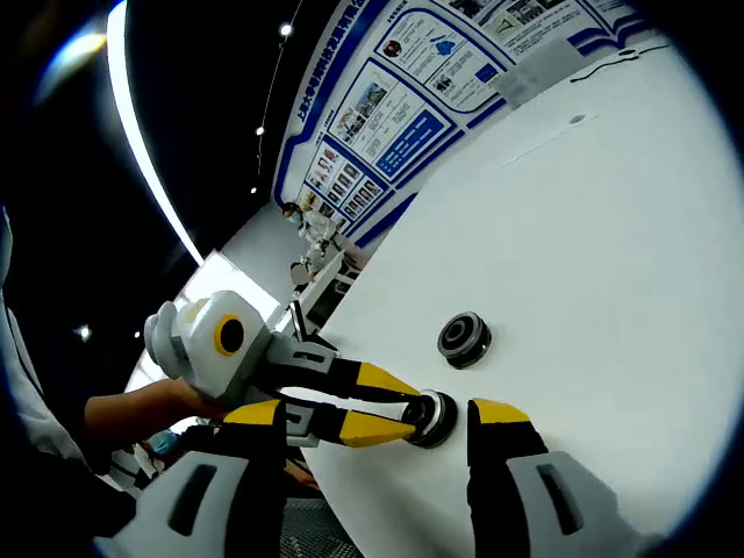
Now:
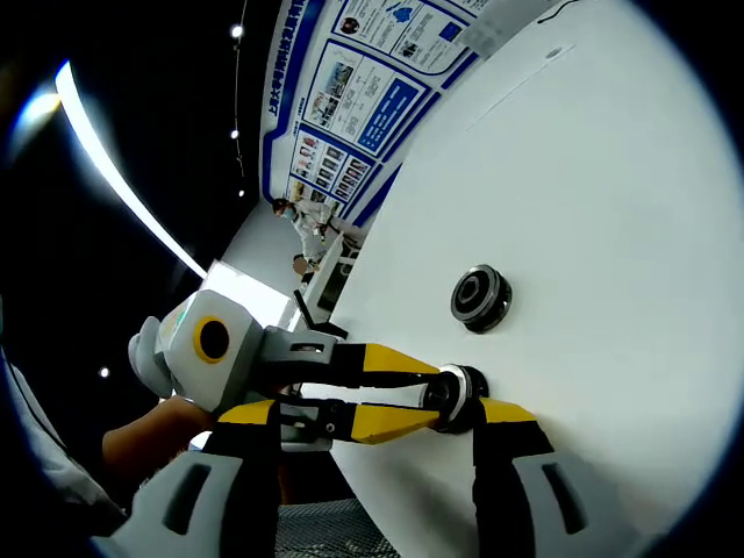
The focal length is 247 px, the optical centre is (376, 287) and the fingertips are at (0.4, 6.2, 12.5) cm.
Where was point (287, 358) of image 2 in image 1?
[290, 363]
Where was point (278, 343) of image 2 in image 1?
[283, 348]
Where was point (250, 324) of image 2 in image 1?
[261, 328]
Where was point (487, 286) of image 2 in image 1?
[471, 330]
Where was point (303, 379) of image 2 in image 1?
[300, 383]
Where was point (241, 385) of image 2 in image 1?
[245, 379]
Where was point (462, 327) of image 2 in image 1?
[444, 360]
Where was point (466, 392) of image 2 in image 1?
[439, 414]
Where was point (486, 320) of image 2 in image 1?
[465, 358]
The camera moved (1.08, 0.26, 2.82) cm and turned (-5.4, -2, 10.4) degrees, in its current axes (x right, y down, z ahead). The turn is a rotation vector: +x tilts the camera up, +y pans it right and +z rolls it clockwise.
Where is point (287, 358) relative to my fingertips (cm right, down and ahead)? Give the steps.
In image 1: (290, 363)
Lens distortion: small
Without the rotation = (290, 363) rotated by (5.4, 2, -10.4) degrees = (314, 350)
Disparity in x = 314 - 287 = 27 px
Pixels from centre = 314 - 376 = -62 px
Depth = (focal length * move right - pixels from centre * move ahead) / disparity = (247 * 1.08 - (-62) * 2.82) / 27 = (266.76 - (-174.84)) / 27 = 441.6 / 27 = 16.4 cm
Right of the camera: about -6.4 cm
Down from the camera: about 5.1 cm
Offset = (right, down, depth) - fingertips = (-6.4, 5.1, 16.4) - (0.4, 6.2, 12.5) = (-6.8, -1.1, 3.9) cm
Would the fingertips close on that exact spot? no
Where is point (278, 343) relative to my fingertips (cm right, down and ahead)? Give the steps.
In image 1: (283, 348)
Lens distortion: small
Without the rotation = (283, 348) rotated by (5.4, 2, -10.4) degrees = (305, 338)
Disparity in x = 305 - 278 = 27 px
Pixels from centre = 305 - 376 = -71 px
Depth = (focal length * move right - pixels from centre * move ahead) / disparity = (247 * 1.08 - (-71) * 2.82) / 27 = (266.76 - (-200.22)) / 27 = 466.98 / 27 = 17.3 cm
Right of the camera: about -7.4 cm
Down from the camera: about 4.2 cm
Offset = (right, down, depth) - fingertips = (-7.4, 4.2, 17.3) - (0.4, 6.2, 12.5) = (-7.8, -2.0, 4.8) cm
Would the fingertips close on that exact spot? no
